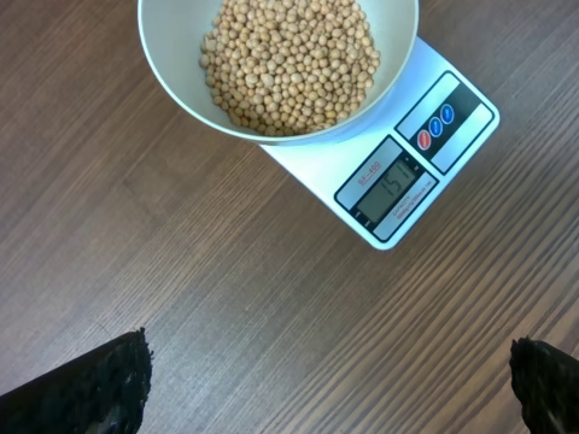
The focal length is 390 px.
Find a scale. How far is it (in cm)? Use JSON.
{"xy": [379, 175], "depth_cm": 30.4}
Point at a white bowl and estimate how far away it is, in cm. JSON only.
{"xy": [175, 19], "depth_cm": 25.4}
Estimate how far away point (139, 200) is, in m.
0.32
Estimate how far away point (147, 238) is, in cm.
31.8
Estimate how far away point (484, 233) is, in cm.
32.0
